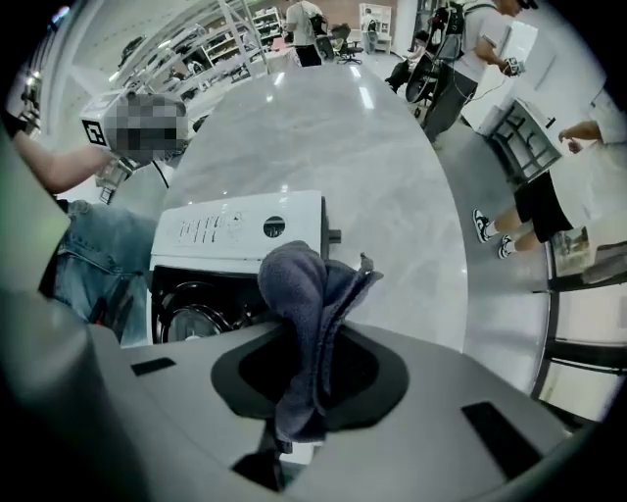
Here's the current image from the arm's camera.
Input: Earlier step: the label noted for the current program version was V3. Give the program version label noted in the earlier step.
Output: V3
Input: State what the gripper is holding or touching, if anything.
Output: The gripper appears to be holding a bunched dark grey-blue cloth.
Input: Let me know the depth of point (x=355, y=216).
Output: The camera is 8.9 inches from point (x=355, y=216).
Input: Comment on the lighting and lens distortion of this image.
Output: The room is brightly lit, with reflections on the table, and the fisheye lens bends the view and darkens the corners.
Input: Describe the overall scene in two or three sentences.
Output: A gripper's wide-angle camera looks along a long, glossy grey table in a bright indoor workspace. A white appliance-like box with a dark round knob and a dark opening sits on the table, next to a bunched dark cloth. Several people stand around the room, with shelves and office chairs in the background.
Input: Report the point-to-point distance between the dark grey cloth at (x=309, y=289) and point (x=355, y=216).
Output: ~6.8 inches
